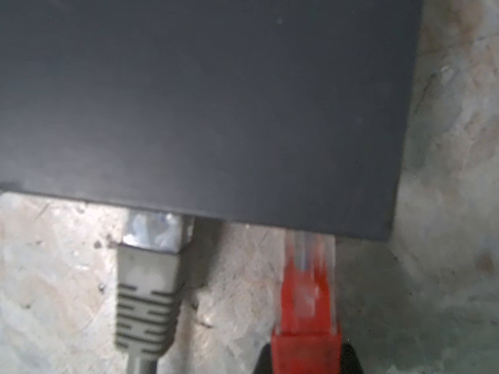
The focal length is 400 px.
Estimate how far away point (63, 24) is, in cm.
6.7
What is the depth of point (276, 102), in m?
0.067
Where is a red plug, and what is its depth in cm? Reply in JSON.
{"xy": [307, 331], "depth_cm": 7.3}
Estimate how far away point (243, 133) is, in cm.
6.7
